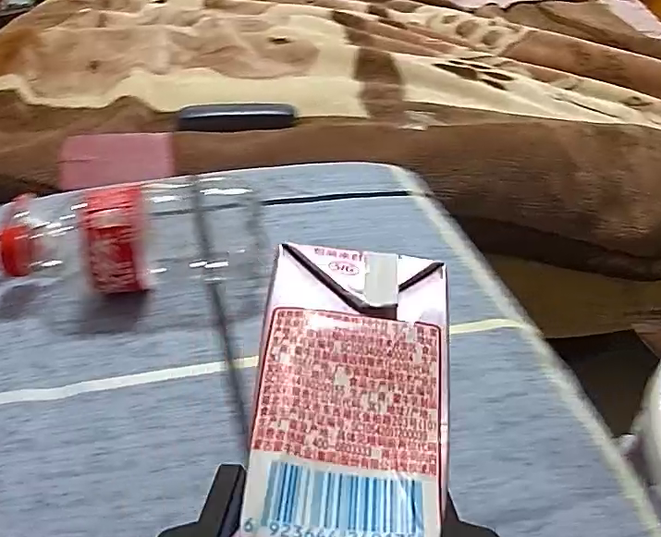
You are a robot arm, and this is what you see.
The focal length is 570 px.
**Question:** Estimate depth: the spot at (569, 330).
**Answer:** Along the camera's viewing axis, the spot at (569, 330) is 68.9 centimetres out.

**Question:** Along the viewing direction, how far away is the spot at (9, 530)?
**Answer:** The distance between the lens and the spot at (9, 530) is 18.5 centimetres.

**Question:** How far away from the viewer does the spot at (603, 369) sit?
**Answer:** The spot at (603, 369) appears at a camera distance of 73.6 centimetres.

**Question:** The spot at (604, 91) vs the spot at (483, 250): is the first one nearer the camera?
**Answer:** nope

**Question:** What is the Euclidean distance between the spot at (604, 91) and the spot at (414, 370)?
**Answer:** The distance separating the spot at (604, 91) and the spot at (414, 370) is roughly 102.2 centimetres.

